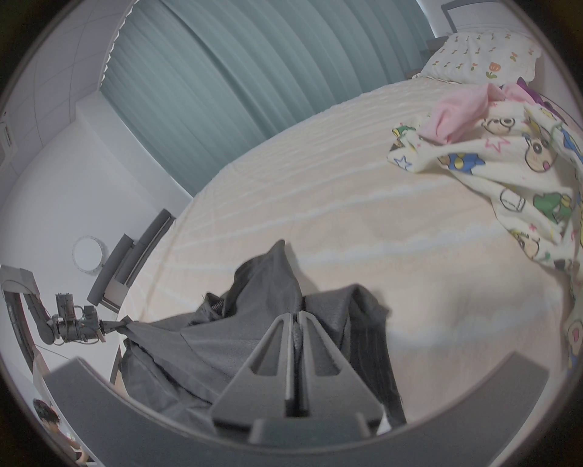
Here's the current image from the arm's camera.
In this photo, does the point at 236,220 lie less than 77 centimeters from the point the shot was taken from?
Yes.
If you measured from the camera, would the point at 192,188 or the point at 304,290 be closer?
point at 304,290
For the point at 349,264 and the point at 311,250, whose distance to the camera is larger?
point at 311,250
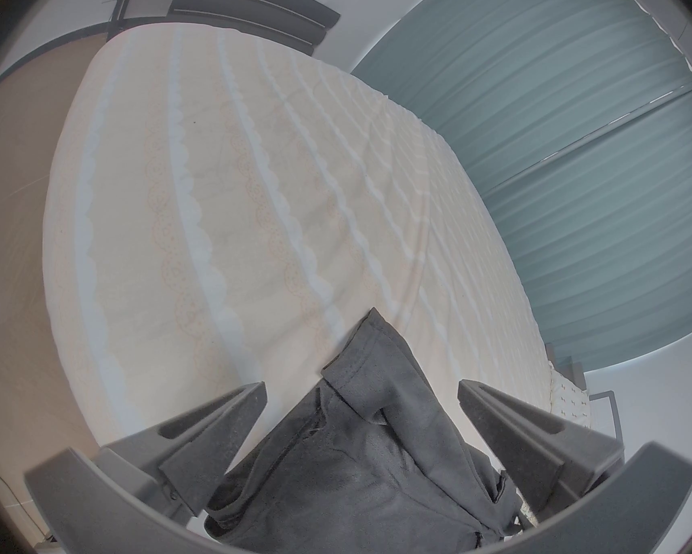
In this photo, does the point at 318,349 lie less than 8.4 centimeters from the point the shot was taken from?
No.
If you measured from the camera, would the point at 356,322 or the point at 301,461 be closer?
point at 301,461
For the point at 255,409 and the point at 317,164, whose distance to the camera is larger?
point at 317,164
